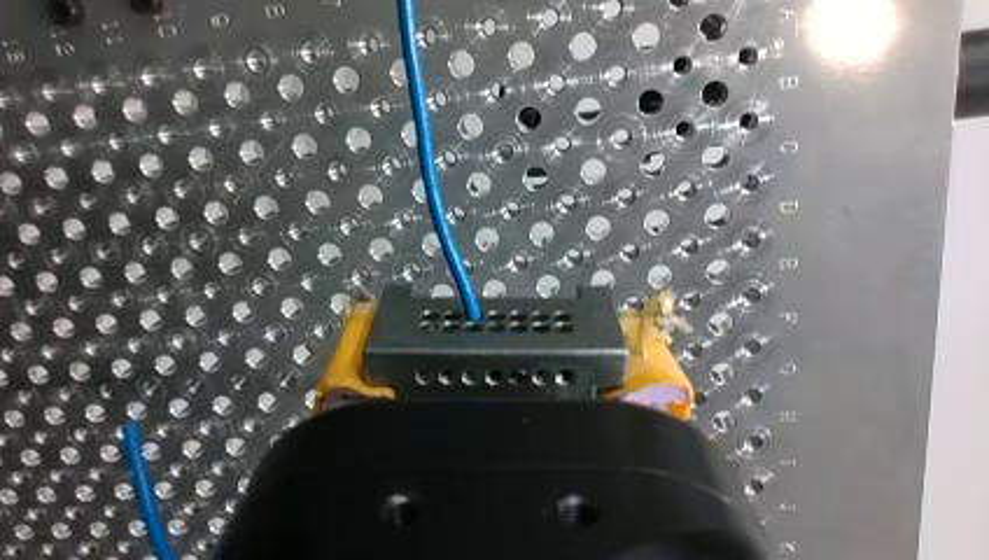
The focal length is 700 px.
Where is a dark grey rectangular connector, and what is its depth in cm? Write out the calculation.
Pixel: (544, 351)
Endpoints: (369, 343), (623, 343)
Span in pixels = 623 − 369 = 254 px
Real span ≈ 4.4 cm
Distance = focal length × real span / span in pixels = 700 × 4.4 / 254 = 12.1 cm
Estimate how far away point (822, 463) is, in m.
0.27
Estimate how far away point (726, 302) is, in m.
0.25
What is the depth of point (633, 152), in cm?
23.3
